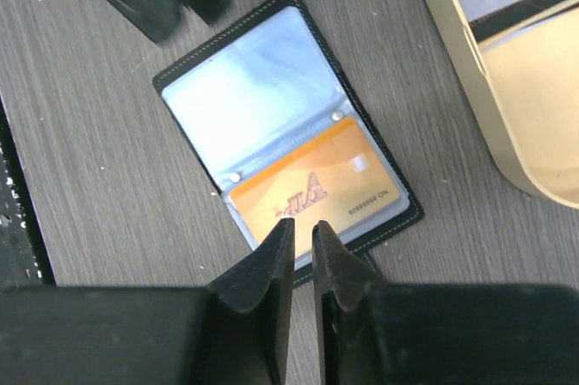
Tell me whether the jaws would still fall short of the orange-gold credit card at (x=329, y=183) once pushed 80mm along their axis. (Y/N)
N.
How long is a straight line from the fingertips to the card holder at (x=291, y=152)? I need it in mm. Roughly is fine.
75mm.
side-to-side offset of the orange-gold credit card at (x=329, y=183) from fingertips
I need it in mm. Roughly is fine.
15mm to the right.
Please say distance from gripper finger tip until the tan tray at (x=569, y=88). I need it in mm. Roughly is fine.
171mm.
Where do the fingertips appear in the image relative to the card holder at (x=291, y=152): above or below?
Below.
